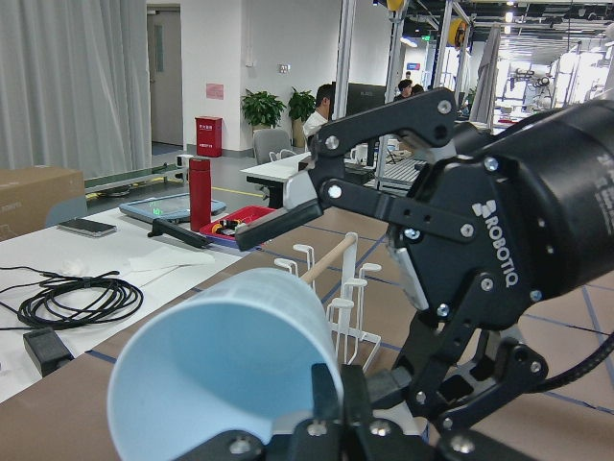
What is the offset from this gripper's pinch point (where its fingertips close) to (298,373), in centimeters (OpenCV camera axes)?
(-1.7, 0.7, 4.4)

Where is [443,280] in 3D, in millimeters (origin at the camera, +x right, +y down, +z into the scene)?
(59, 21, 195)

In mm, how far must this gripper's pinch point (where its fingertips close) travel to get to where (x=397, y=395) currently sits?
52

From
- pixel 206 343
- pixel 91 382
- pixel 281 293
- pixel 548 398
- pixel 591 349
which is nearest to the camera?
pixel 281 293

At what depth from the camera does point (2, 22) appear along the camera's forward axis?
316.0cm

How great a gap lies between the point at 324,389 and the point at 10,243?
131.7cm

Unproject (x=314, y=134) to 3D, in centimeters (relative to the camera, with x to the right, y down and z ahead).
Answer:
(0.2, -4.1, 18.7)

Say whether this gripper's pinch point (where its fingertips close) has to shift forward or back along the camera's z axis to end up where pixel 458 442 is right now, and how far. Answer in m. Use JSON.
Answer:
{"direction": "back", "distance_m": 0.054}

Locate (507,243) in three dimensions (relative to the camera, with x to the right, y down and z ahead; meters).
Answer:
(0.086, 0.005, 0.194)

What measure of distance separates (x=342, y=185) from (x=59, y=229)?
1357 mm

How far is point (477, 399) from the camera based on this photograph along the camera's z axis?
203 mm

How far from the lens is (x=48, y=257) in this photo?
3.653 ft

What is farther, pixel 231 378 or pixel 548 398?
pixel 548 398

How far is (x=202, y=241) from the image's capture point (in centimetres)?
123.7

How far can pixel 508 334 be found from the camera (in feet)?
0.690

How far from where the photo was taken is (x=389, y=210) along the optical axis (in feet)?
0.596

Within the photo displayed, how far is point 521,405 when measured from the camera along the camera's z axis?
611 millimetres

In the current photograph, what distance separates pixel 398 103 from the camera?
0.595 feet

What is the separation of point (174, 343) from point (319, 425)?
0.079 meters

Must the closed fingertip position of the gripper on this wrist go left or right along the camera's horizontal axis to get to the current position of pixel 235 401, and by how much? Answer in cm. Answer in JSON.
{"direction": "left", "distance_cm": 4.4}

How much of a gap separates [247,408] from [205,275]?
0.932 m

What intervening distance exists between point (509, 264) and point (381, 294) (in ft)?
2.325

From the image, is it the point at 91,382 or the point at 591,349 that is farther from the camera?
the point at 591,349

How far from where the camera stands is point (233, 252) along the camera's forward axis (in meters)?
1.229

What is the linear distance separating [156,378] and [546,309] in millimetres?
905

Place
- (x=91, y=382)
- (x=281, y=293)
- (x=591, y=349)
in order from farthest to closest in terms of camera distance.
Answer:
(x=591, y=349) → (x=91, y=382) → (x=281, y=293)

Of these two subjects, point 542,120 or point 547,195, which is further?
point 542,120
